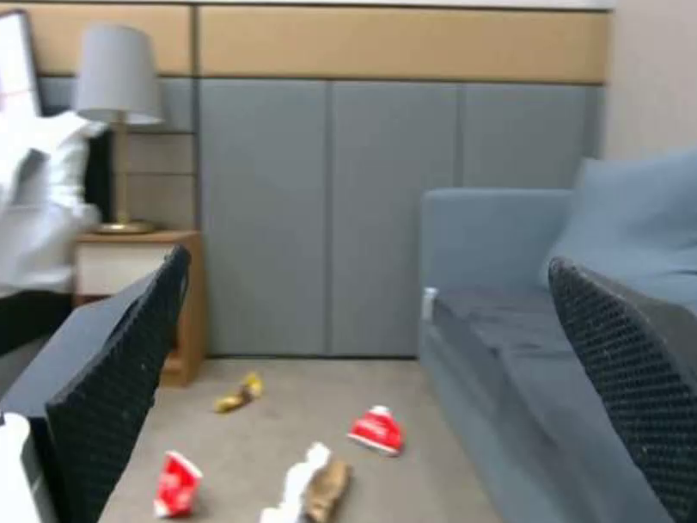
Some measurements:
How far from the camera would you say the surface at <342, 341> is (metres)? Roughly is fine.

1.8 m.

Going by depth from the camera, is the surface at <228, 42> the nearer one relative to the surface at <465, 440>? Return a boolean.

False

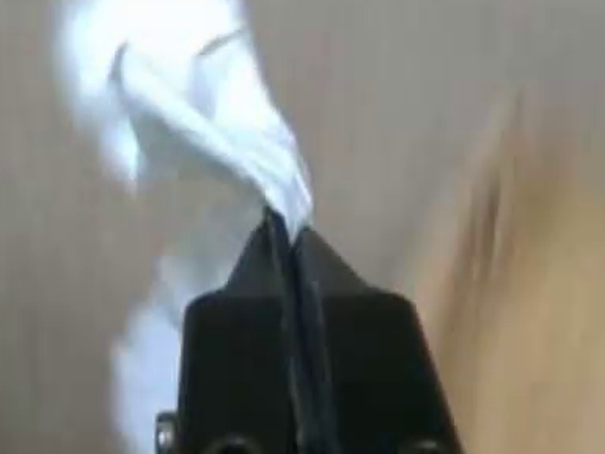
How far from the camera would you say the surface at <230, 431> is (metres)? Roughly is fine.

0.1 m.

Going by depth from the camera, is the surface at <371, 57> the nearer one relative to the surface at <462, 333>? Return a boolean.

False

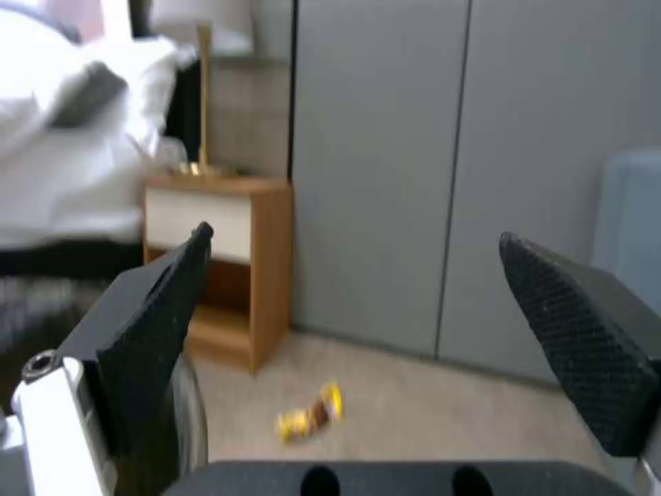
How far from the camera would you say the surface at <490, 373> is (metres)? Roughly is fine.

1.1 m.

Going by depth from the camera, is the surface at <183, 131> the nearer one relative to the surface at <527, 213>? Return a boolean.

False

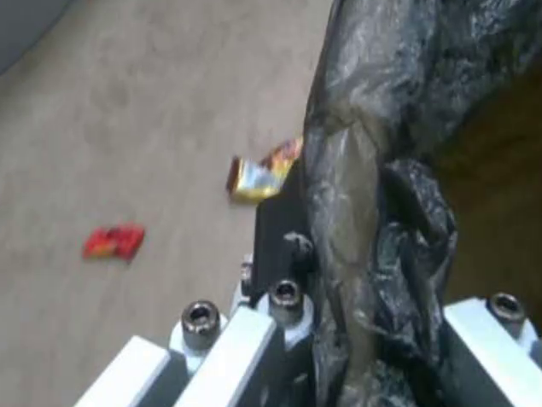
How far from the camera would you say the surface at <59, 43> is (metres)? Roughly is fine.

0.8 m.

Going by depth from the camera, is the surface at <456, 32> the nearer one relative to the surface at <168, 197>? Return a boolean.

True

